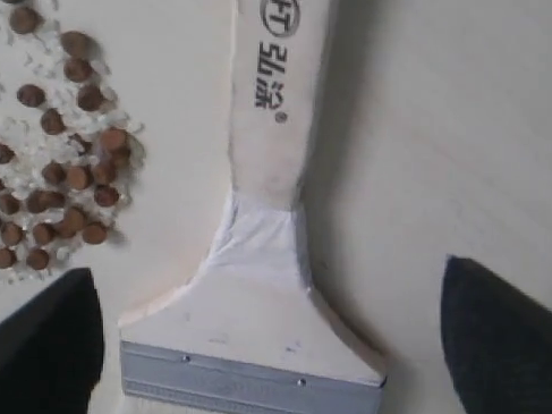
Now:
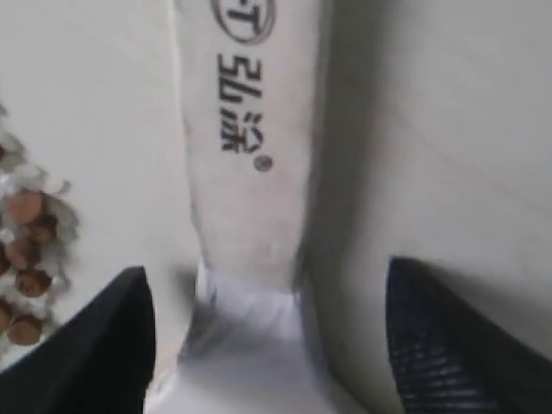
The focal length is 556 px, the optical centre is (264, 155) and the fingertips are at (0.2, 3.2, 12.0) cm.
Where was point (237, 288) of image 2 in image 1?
[253, 205]
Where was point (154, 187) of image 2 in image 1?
[203, 133]
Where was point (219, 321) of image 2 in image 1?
[237, 230]
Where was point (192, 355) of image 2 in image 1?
[215, 257]
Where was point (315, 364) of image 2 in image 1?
[302, 268]
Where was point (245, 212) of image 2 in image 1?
[265, 151]
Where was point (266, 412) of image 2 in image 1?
[263, 304]
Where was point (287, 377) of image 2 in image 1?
[280, 276]
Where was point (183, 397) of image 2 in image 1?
[204, 289]
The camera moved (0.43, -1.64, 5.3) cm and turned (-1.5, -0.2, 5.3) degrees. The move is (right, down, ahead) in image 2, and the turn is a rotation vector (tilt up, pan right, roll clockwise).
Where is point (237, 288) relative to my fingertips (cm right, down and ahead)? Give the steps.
Match in image 1: (253, 205)
Lens distortion: small
Corrected for the turn = (253, 205) rotated by (1.5, 0.2, -5.3) degrees = (259, 191)
Shift in y = 191 - 288 = -97 px
Pixels from centre = 191 - 155 = 36 px
Depth = (focal length * move down - pixels from centre * move ahead) / shift = (556 * (-1.64) - 36 * 5.3) / (-97) = (-911.84 - 190.8) / (-97) = -1102.64 / (-97) = 11.4 cm
Right of the camera = (x - centre x) * depth / focal length = (237 - 264) * 11.4 / 556 = -0.6 cm
Down from the camera = (y - centre y) * depth / focal length = (288 - 155) * 11.4 / 556 = 2.7 cm
Offset = (right, down, depth) - fingertips = (-0.6, 2.7, 11.4) - (0.2, 3.2, 12.0) = (-0.8, -0.5, -0.6) cm
Between the fingers? yes
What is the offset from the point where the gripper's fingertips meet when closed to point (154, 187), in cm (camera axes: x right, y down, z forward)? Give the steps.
Match in image 1: (203, 133)
Lens distortion: small
Corrected for the turn = (203, 133) rotated by (1.5, 0.2, -5.3) degrees = (202, 124)
Shift in y = 124 - 187 = -63 px
Pixels from centre = 124 - 155 = -31 px
Depth = (focal length * move down - pixels from centre * move ahead) / shift = (556 * (-1.64) - (-31) * 5.3) / (-63) = (-911.84 - (-164.3)) / (-63) = -747.54 / (-63) = 11.9 cm
Right of the camera = (x - centre x) * depth / focal length = (154 - 264) * 11.9 / 556 = -2.4 cm
Down from the camera = (y - centre y) * depth / focal length = (187 - 155) * 11.9 / 556 = 0.7 cm
Offset = (right, down, depth) - fingertips = (-2.4, 0.7, 11.9) - (0.2, 3.2, 12.0) = (-2.6, -2.5, -0.1) cm
Between the fingers? no
